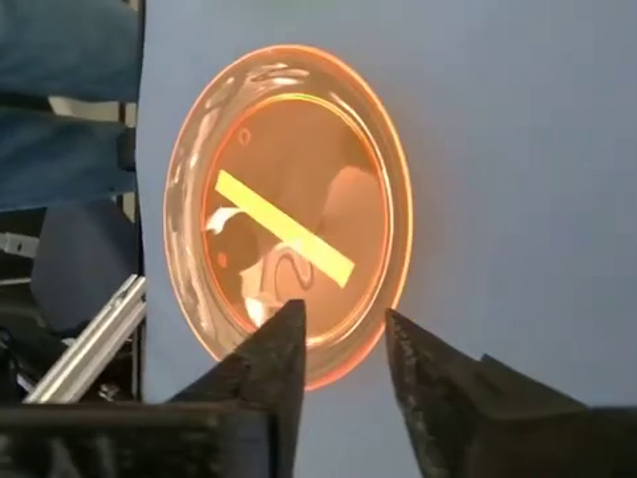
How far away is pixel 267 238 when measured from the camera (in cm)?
21.1

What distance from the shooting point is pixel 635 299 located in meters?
0.12

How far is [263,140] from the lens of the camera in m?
0.21

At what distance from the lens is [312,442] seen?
19.4 cm

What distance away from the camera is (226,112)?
0.23 m

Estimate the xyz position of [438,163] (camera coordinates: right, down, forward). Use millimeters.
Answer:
(42, -27, 155)

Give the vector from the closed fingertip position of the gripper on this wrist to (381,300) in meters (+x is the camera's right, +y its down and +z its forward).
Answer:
(0.019, 0.004, 0.057)

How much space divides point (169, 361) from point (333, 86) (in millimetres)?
197

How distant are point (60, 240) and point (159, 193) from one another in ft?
3.09

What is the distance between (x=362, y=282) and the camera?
174 millimetres

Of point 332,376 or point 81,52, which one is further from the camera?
point 81,52

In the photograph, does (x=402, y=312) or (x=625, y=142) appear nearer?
(x=625, y=142)

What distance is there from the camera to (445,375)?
70 mm

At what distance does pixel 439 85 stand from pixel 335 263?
7.9 cm

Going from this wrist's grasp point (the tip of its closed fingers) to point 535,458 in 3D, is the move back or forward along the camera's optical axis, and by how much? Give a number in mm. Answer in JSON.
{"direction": "back", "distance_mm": 61}

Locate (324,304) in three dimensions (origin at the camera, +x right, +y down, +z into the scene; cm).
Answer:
(0.2, 2.8, 18.7)

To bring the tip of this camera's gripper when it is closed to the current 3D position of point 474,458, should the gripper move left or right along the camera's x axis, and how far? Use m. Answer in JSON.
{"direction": "right", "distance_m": 0.017}

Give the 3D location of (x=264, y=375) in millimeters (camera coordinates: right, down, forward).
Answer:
(-9, 21, 67)

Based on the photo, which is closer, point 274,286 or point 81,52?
point 274,286

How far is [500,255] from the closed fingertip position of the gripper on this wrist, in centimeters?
6.4

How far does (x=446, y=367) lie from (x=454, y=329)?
8.6 centimetres

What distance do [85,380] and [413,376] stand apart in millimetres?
259

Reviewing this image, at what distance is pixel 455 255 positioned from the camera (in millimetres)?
152

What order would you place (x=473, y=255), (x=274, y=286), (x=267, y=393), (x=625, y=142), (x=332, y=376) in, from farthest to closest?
(x=274, y=286)
(x=332, y=376)
(x=473, y=255)
(x=625, y=142)
(x=267, y=393)

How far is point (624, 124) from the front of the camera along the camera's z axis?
4.78 inches

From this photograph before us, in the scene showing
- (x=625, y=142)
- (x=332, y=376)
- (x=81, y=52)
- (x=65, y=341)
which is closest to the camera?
(x=625, y=142)

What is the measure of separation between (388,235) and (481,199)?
0.118 ft
